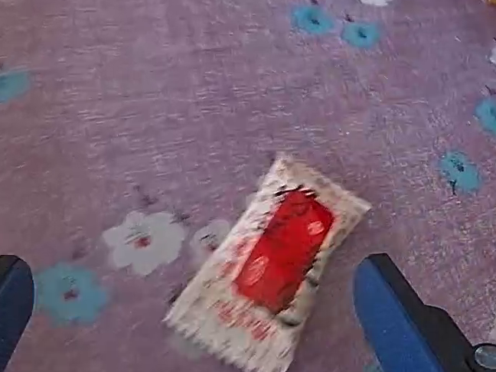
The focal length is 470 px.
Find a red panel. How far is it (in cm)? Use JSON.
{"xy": [268, 268], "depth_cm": 15.1}
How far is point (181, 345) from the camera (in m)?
0.133
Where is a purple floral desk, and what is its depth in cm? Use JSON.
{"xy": [140, 60], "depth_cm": 19.8}
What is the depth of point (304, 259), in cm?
15.4
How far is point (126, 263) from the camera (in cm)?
14.6
